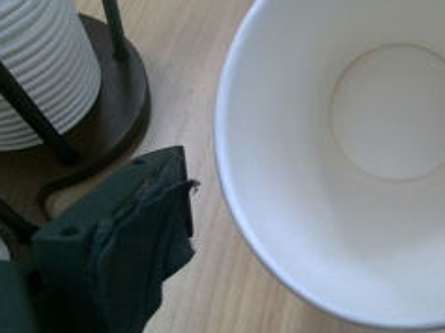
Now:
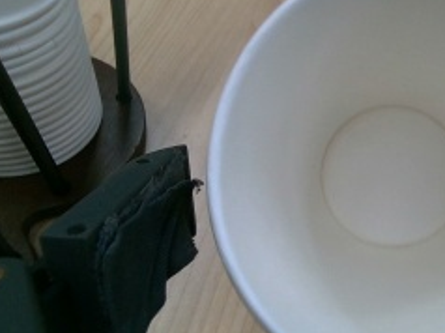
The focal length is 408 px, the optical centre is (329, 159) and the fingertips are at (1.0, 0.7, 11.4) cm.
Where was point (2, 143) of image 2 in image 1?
out of view
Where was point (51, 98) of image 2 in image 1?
[41, 65]
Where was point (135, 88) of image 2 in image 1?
[132, 45]
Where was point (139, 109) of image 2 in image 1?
[139, 67]
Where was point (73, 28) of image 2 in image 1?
out of view
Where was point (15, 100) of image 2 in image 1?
[1, 71]
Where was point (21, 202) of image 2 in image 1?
[31, 175]
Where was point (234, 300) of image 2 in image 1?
[258, 256]
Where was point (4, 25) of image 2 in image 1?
out of view
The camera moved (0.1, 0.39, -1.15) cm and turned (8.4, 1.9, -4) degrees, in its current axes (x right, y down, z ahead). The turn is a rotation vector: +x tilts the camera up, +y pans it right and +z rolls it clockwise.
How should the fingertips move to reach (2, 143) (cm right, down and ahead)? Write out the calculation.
In image 1: out of view, so can't triangulate
Depth ≈ 17.2 cm
Right of the camera ≈ -14.0 cm
Down from the camera ≈ -0.7 cm
From the fingertips = (right, down, depth) - fingertips = (-14.0, -0.7, 17.2) - (1.0, 0.7, 11.4) = (-15.0, -1.4, 5.8) cm
Between the fingers? no
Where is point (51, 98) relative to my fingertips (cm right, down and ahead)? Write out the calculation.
In image 1: (41, 65)
Lens distortion: small
Corrected for the turn = (41, 65) rotated by (-8.4, -1.9, 4) degrees = (33, 105)
Shift in x = 33 - 51 = -18 px
Pixels from centre = 33 - 329 = -296 px
Depth = (focal length * move right - pixels from centre * move ahead) / shift = (408 * 0.1 - (-296) * (-1.15)) / (-18) = (40.8 - 340.4) / (-18) = -299.6 / (-18) = 16.6 cm
Right of the camera = (x - centre x) * depth / focal length = (51 - 329) * 16.6 / 408 = -11.3 cm
Down from the camera = (y - centre y) * depth / focal length = (98 - 159) * 16.6 / 408 = -2.5 cm
From the fingertips = (right, down, depth) - fingertips = (-11.3, -2.5, 16.6) - (1.0, 0.7, 11.4) = (-12.3, -3.2, 5.2) cm
Between the fingers? no
